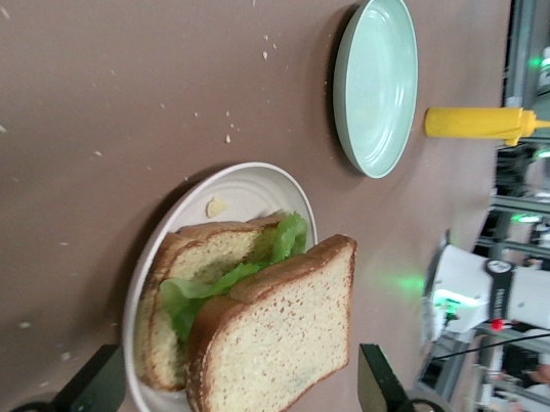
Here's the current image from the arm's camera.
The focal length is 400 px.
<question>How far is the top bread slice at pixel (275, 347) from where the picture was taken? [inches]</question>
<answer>It's about 9.5 inches away.</answer>
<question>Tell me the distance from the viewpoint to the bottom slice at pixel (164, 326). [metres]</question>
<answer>It's roughly 0.244 metres from the lens.</answer>
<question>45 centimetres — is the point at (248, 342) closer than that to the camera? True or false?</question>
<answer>true</answer>
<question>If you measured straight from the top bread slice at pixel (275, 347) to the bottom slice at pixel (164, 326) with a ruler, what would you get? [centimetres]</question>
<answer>It's about 6.9 centimetres.</answer>
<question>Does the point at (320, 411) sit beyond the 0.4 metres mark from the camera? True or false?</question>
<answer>true</answer>
